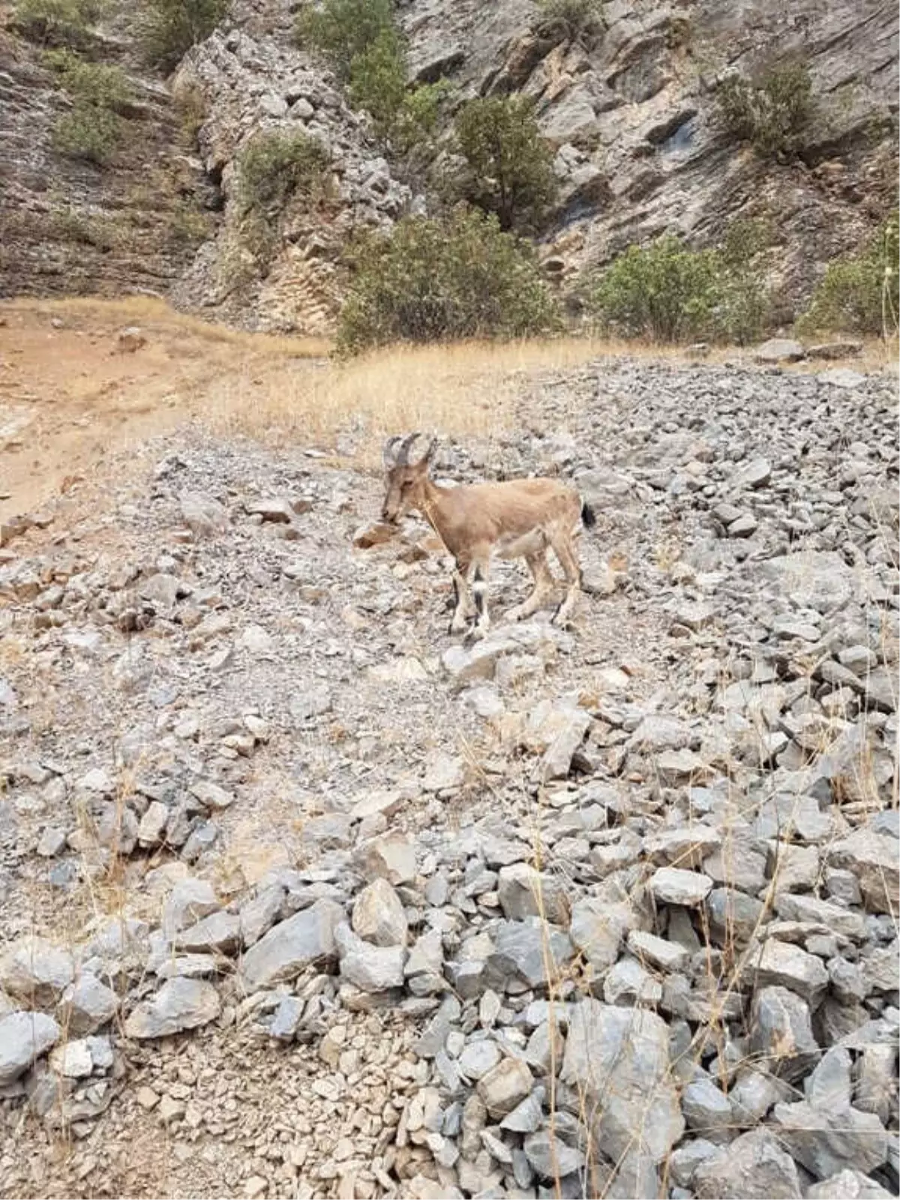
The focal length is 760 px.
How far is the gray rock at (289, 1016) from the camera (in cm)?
230.9
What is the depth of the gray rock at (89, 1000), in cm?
238.3
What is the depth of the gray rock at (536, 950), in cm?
225.2
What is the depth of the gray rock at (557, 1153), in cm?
176.6
